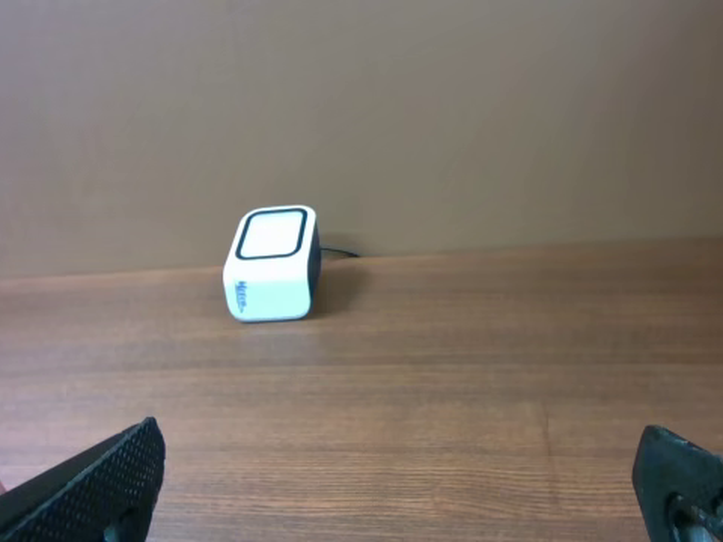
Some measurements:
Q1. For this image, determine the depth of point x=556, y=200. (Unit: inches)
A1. 22.9 in.

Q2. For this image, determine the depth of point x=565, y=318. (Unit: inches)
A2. 18.1 in.

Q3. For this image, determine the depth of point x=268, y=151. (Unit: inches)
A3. 24.0 in.

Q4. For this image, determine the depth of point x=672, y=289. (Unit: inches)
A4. 18.9 in.

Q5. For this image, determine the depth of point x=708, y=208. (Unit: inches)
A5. 22.0 in.

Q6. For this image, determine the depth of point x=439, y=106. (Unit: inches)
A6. 21.9 in.

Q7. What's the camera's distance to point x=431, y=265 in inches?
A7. 23.8 in.

